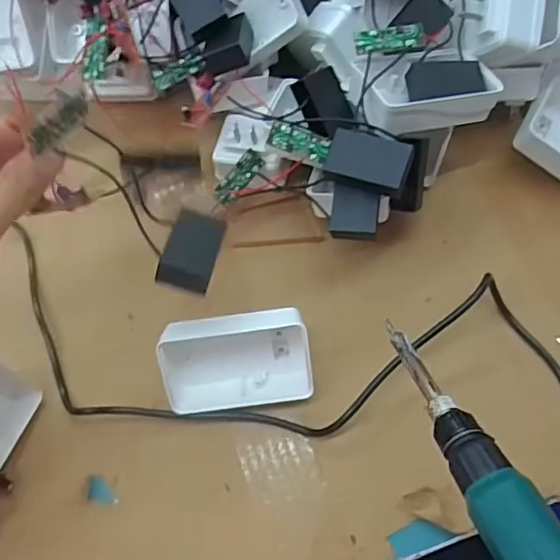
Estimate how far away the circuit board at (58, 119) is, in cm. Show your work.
Opposite edges: (85, 96), (31, 150)
Actual size ≈ 3.6 cm
Apparent size = sqrt((85 - 31)^2 + (150 - 96)^2) = 76 px
Focal length ≈ 580 px
Distance = focal length * actual size / apparent size = 580 * 3.6 / 76 = 27.5 cm
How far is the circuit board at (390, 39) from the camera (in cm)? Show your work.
Opposite edges: (354, 44), (426, 36)
Actual size ≈ 4.7 cm
Apparent size = sqrt((426 - 354)^2 + (44 - 36)^2) = 72 px
Distance = focal length * actual size / apparent size = 580 * 4.7 / 72 = 37.9 cm
